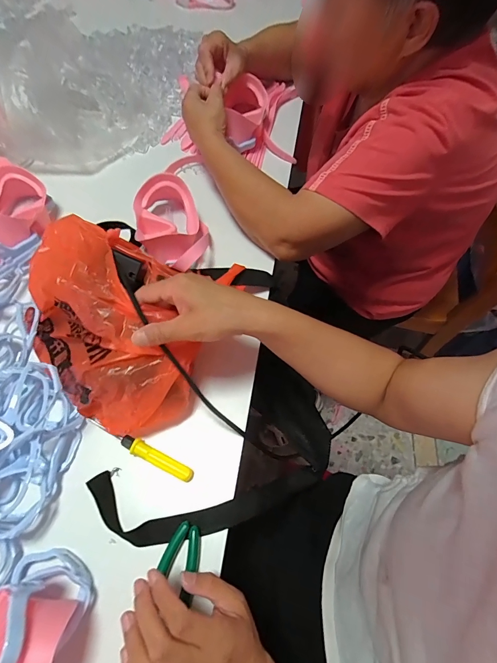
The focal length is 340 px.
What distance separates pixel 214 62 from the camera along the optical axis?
1.798ft

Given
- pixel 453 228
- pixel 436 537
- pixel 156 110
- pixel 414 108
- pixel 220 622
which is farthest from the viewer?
pixel 156 110

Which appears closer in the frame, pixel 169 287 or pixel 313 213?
pixel 169 287

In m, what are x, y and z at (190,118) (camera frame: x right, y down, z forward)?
(-0.088, -0.324, 0.522)

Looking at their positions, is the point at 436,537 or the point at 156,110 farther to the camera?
the point at 156,110

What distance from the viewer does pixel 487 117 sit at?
1.477ft

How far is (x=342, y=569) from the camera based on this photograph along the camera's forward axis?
1.244 ft

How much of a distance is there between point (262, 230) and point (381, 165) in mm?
172

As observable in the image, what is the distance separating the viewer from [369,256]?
68.8cm

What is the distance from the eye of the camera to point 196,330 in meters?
0.322

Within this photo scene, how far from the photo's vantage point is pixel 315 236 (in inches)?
18.59

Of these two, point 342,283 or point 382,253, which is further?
point 342,283

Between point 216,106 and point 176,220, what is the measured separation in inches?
6.86

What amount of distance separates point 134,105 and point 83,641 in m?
0.796

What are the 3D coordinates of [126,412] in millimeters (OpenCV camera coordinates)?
(-129, 85, 361)

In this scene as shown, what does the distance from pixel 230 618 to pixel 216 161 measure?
522 millimetres

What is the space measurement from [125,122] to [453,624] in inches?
32.48

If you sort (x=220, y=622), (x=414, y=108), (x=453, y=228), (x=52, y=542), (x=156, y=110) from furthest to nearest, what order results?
(x=156, y=110)
(x=453, y=228)
(x=414, y=108)
(x=52, y=542)
(x=220, y=622)

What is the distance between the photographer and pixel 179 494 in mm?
369

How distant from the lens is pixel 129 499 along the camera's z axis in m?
0.363

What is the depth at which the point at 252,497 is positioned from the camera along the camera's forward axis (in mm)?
377

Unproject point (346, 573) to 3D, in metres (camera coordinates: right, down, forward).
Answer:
(0.107, 0.265, 0.375)

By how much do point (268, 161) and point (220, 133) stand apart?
0.155m
